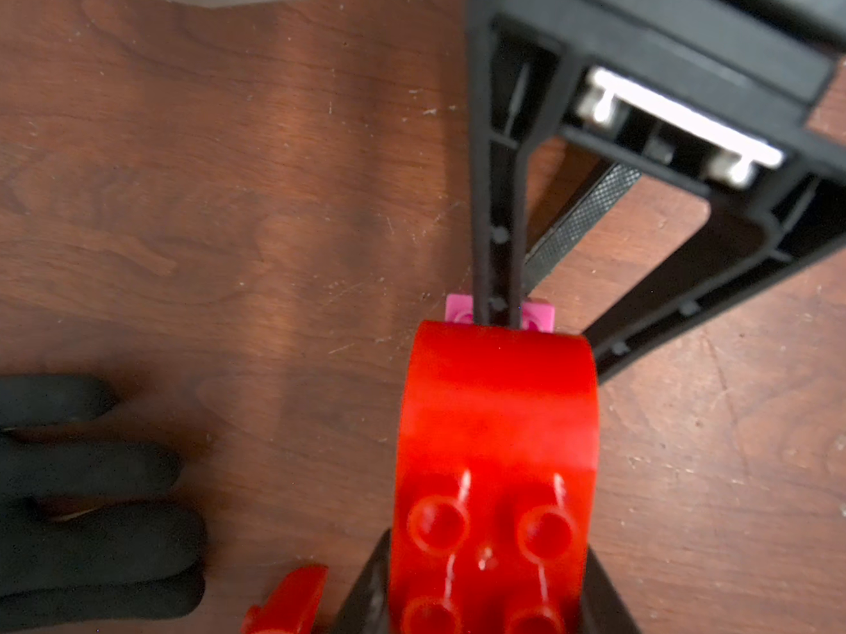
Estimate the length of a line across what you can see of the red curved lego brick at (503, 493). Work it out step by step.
True span ≈ 3.1 cm
Edge pixels: (395, 485), (593, 500)
Apparent span = √((593 - 395)² + (500 - 485)²) = 199 px
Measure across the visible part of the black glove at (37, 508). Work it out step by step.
True span ≈ 9.1 cm
Edge pixels: (30, 375), (44, 626)
Apparent span = √((44 - 30)² + (626 - 375)²) = 251 px
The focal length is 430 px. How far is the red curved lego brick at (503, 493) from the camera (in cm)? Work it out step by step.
Depth = focal length × true span / apparent span = 430 × 3.1 / 199 = 6.7 cm
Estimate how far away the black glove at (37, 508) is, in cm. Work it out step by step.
Depth = focal length × true span / apparent span = 430 × 9.1 / 251 = 15.6 cm
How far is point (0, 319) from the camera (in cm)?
17.6
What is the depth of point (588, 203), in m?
0.15
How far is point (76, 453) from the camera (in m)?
0.16
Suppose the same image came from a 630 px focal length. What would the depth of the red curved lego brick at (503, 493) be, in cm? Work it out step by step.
Depth = focal length × true span / apparent span = 630 × 3.1 / 199 = 9.8 cm
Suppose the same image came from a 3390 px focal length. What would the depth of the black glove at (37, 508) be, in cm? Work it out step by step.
Depth = focal length × true span / apparent span = 3390 × 9.1 / 251 = 122.9 cm
